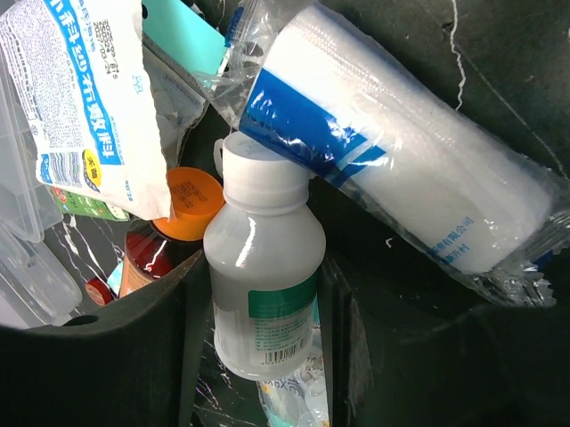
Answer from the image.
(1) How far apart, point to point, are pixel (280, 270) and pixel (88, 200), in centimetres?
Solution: Close to 13.6 cm.
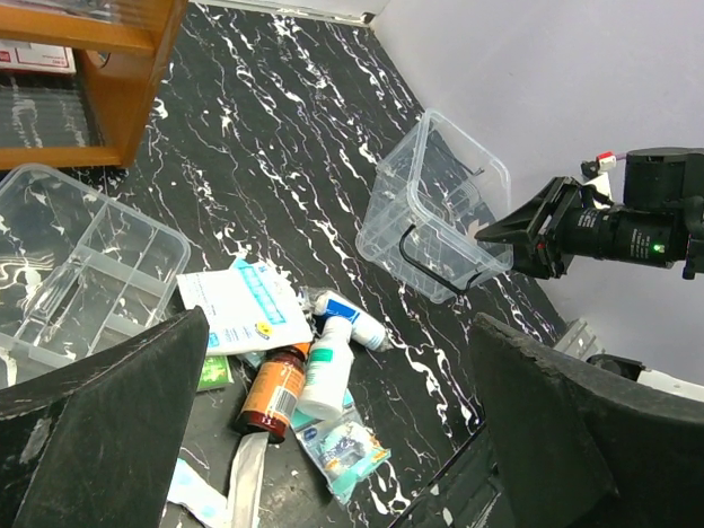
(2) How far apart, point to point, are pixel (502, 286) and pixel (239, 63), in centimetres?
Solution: Close to 53.3 cm.
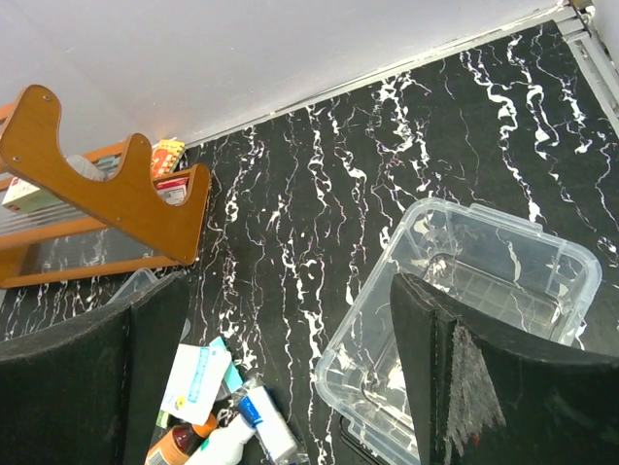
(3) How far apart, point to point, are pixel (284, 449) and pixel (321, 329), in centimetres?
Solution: Close to 14.3 cm.
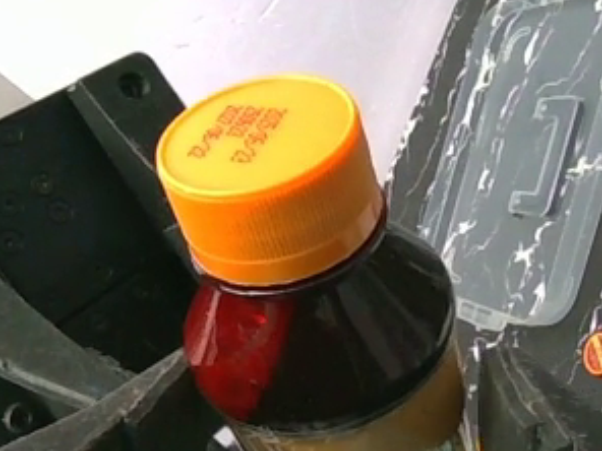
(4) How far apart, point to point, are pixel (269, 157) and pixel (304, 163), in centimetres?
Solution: Close to 0.6 cm.
